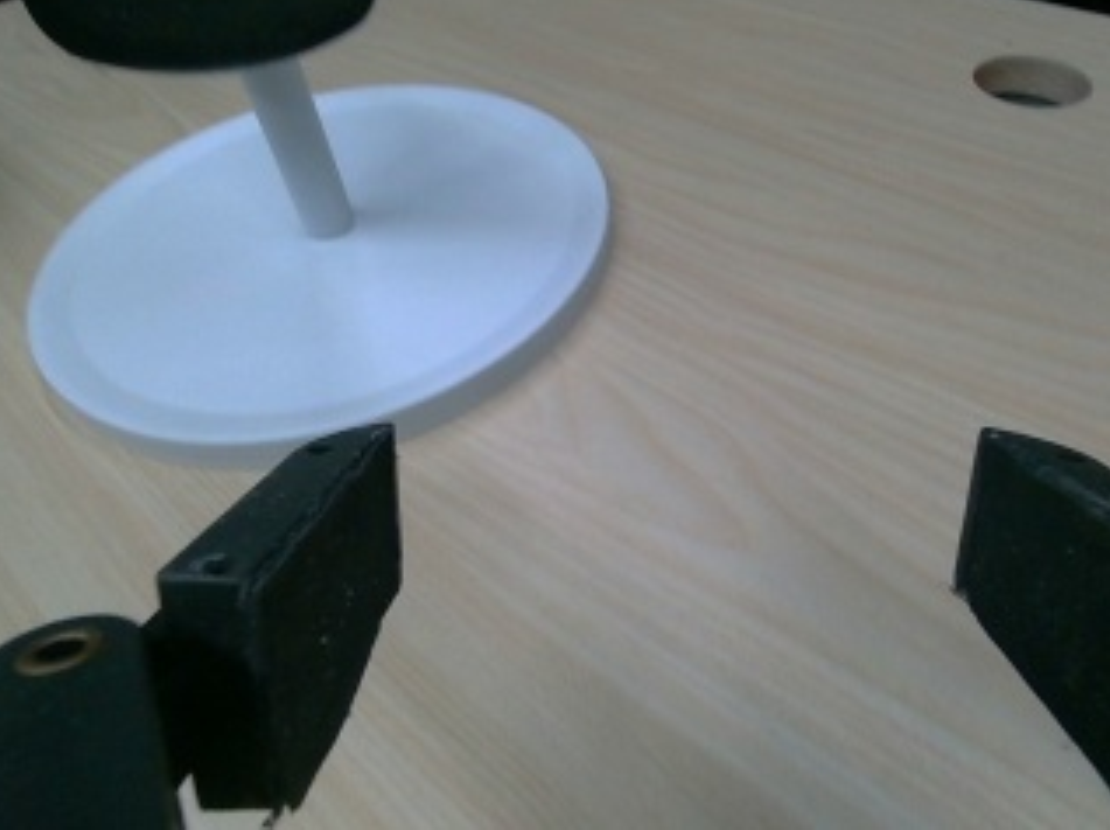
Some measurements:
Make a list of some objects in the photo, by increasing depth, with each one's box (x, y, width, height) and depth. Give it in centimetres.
1. black plastic object: [147, 427, 252, 382]; 7.9 cm
2. white round stand: [28, 88, 581, 378]; 25.8 cm

